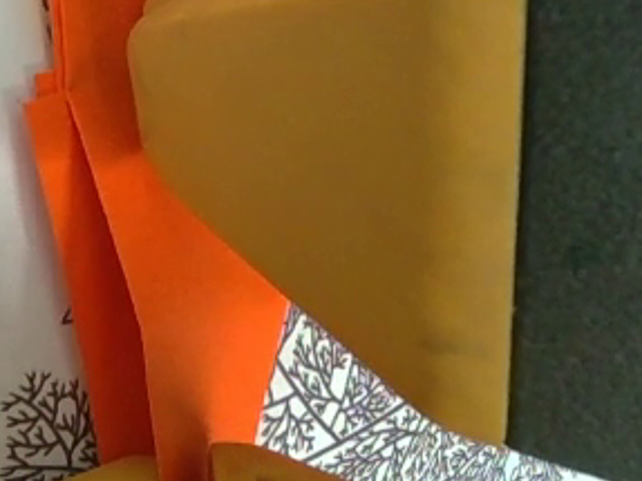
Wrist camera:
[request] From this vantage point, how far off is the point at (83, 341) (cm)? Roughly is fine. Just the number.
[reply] 8
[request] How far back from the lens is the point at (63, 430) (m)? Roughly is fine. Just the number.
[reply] 0.09
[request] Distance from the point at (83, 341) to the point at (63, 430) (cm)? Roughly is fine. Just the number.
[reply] 1
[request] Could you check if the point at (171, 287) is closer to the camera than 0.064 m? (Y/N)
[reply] N
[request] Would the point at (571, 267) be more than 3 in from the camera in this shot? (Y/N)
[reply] N
